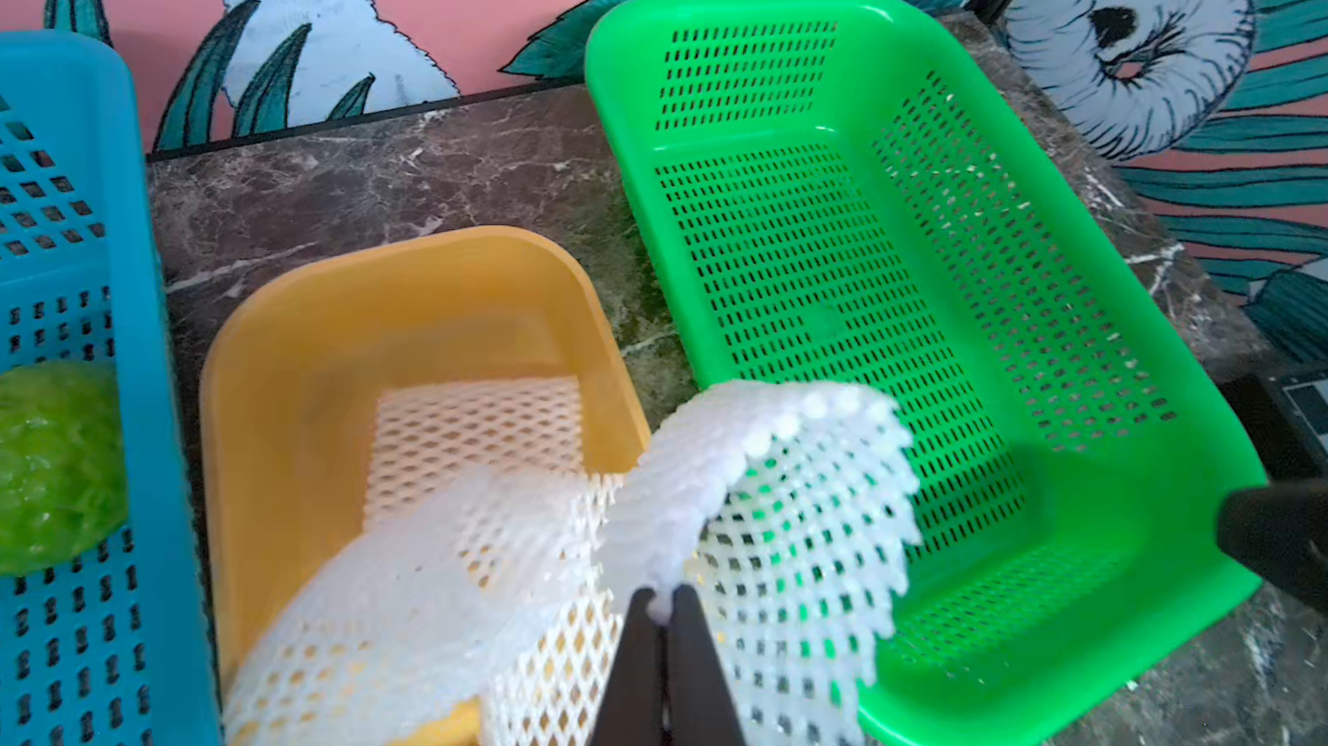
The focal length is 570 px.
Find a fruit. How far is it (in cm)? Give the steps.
Location: (12, 469)
Opposite edges: (0, 375), (21, 574)
Span in the image = √((21 − 0)² + (574 − 375)²) = 200 px
Real span ≈ 6.9 cm
Depth = focal length × real span ÷ span in the image = 570 × 6.9 ÷ 200 = 19.7 cm
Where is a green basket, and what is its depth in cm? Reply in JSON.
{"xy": [871, 237], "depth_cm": 41.8}
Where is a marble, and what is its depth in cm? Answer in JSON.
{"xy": [1270, 722], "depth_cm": 31.8}
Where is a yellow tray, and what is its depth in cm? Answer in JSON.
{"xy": [472, 304], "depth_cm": 31.1}
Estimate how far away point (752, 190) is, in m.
0.413
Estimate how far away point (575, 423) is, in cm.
28.8
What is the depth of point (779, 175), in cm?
42.7
